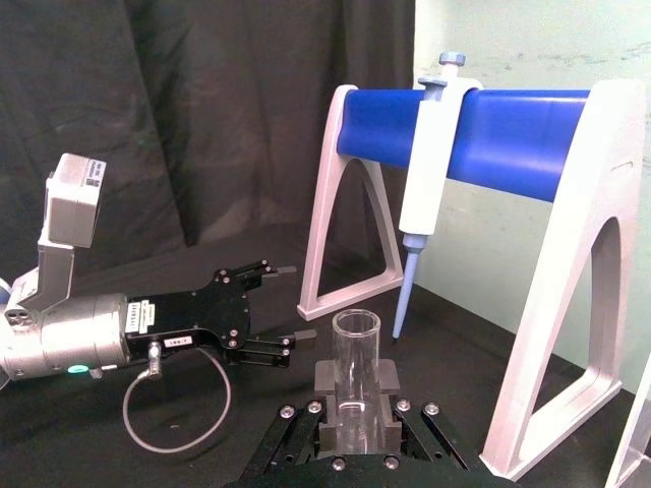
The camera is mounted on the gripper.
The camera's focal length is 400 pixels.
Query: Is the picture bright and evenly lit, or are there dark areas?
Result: Dark on the left, brighter on the right.
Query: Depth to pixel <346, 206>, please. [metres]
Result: The depth of pixel <346, 206> is 0.871 m.
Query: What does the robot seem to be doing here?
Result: Holding a clear glass vessel in its gripper.
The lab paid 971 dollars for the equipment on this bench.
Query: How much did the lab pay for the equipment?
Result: The lab paid 971 dollars for it.
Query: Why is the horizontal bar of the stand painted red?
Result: It isn't red; it's blue.
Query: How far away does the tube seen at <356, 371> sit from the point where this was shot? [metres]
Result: The range from the camera to the tube seen at <356, 371> is 0.141 m.
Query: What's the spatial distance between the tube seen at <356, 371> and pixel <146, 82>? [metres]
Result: The direct distance between the tube seen at <356, 371> and pixel <146, 82> works out to 0.636 m.
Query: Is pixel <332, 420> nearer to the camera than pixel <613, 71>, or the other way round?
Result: Of the two, pixel <613, 71> and pixel <332, 420>, the one nearest the camera is pixel <332, 420>.
